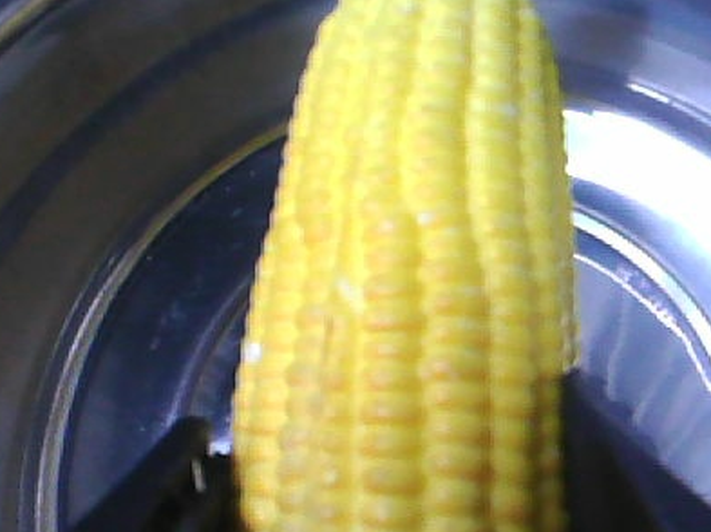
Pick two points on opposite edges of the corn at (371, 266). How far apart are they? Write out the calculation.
Actual span ≈ 3.8 cm
Endpoints: (259, 266), (570, 266)
Span in the image = 570 - 259 = 311 px
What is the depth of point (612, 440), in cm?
9.1
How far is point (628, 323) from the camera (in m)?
0.203
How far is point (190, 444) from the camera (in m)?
0.094
